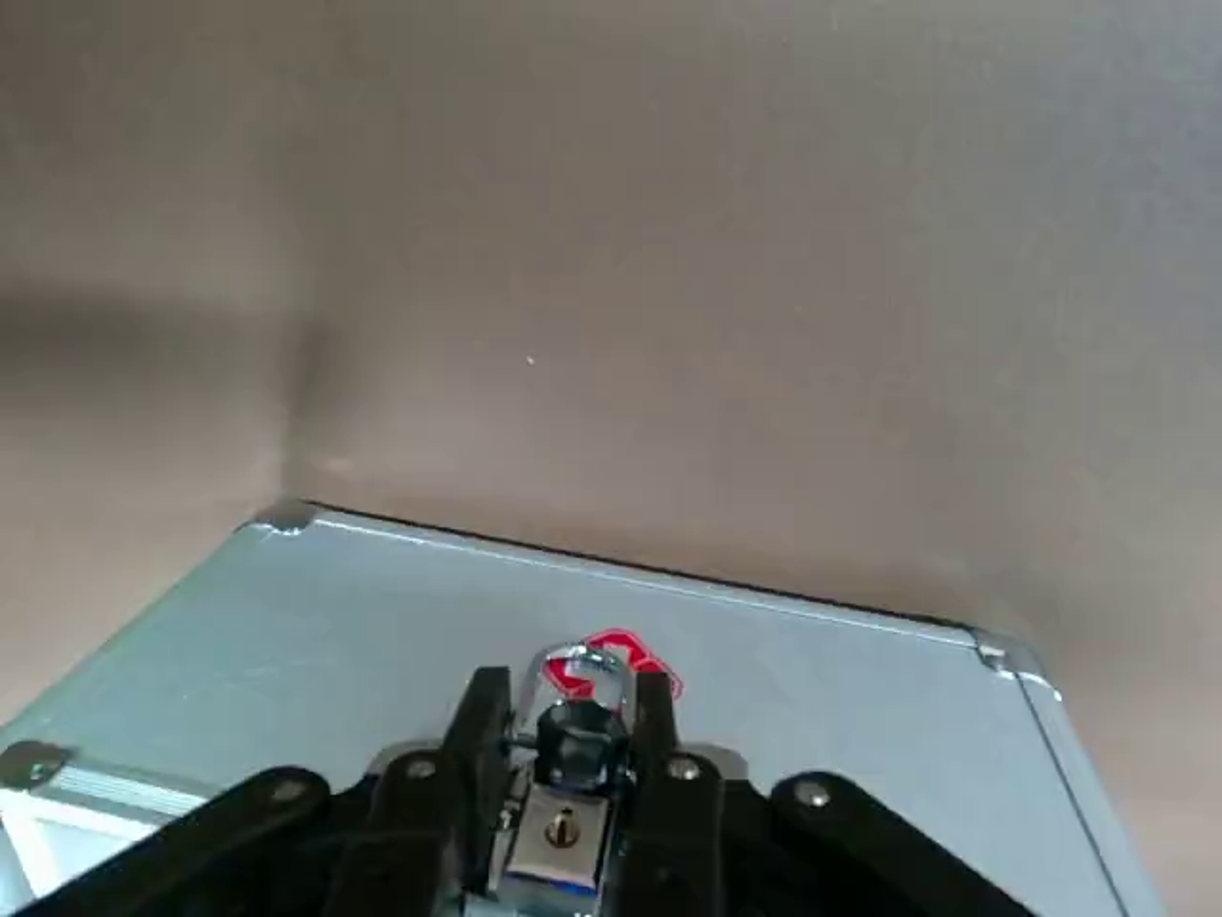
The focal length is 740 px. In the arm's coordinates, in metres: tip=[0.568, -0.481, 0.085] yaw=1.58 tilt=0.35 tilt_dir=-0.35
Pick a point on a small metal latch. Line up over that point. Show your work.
Small metal latch: pixel (558, 841)
Going straight down, the gripper lands at: (575, 709)
Gap right in the image: about 0.004 m
Gap up in the image: about 0.004 m
Image right, in the arm's axes = (cos(yaw), sin(yaw)) = (cos(1.58), sin(1.58)) = (-0.009, 1.000)
Image up, in the arm's axes = (-sin(yaw), cos(yaw)) = (-1.000, -0.009)
Move = gap right * image right + gap up * image up = 0.004 * (-0.009, 1.000) + 0.004 * (-1.000, -0.009) = (-0.004, 0.004) m
Goal = tip + move = (0.568, -0.481) + (-0.004, 0.004) = (0.564, -0.477) m
Length of the move = sqrt((-0.004)^2 + 0.004^2) = 0.006 m
Lined up before the move (within 0.02 m)? 0.006 < 0.02, so yes
